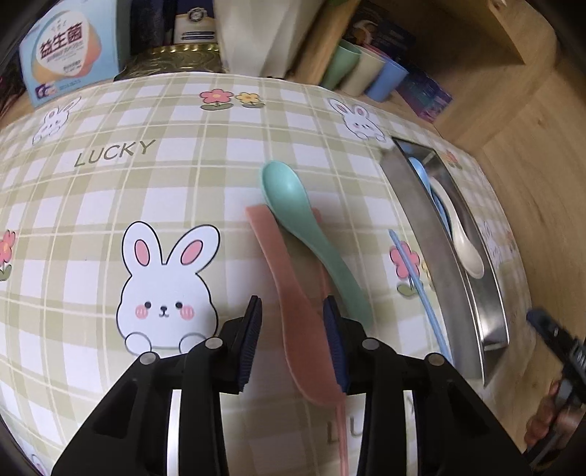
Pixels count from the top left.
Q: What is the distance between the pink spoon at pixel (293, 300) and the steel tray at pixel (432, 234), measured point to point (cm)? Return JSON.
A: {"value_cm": 15.4}
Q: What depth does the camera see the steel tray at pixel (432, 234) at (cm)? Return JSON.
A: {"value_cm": 19.0}
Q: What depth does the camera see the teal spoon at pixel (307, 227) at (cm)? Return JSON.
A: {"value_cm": 16.2}
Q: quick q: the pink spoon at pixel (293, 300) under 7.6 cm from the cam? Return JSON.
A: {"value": false}
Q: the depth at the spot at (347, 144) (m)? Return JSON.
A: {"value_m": 0.245}
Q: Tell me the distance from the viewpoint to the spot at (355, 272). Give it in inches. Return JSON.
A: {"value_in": 6.8}
